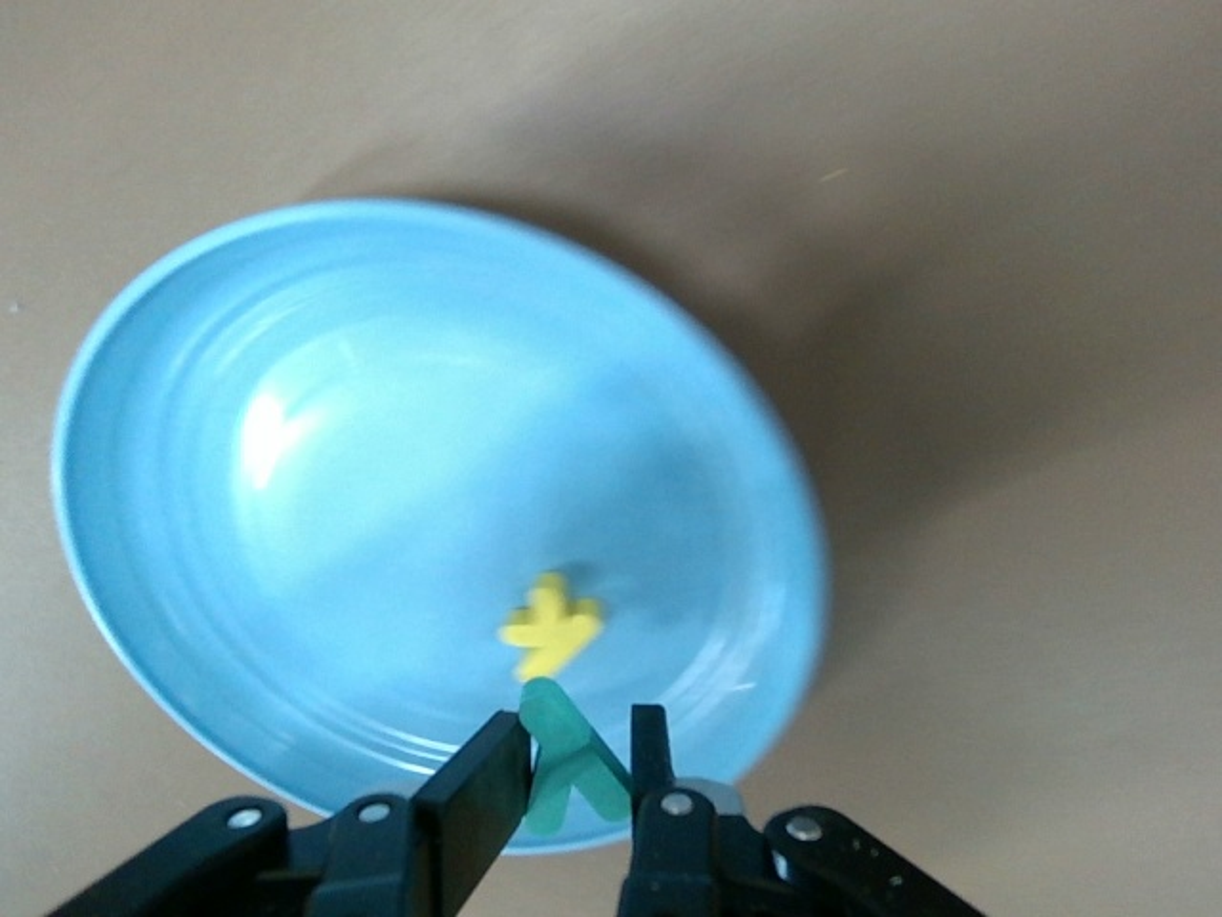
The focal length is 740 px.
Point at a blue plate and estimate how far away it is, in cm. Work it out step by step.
Location: (354, 415)
Endpoints: (59, 527), (799, 470)
Apparent span = √((799 - 59)² + (527 - 470)²) = 742 px
Physical span ≈ 18.8 cm
Distance from the camera = focal length × physical span / apparent span = 740 × 18.8 / 742 = 18.7 cm
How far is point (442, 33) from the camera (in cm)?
15.4
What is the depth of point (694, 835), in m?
0.108
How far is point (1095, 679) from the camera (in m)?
0.211
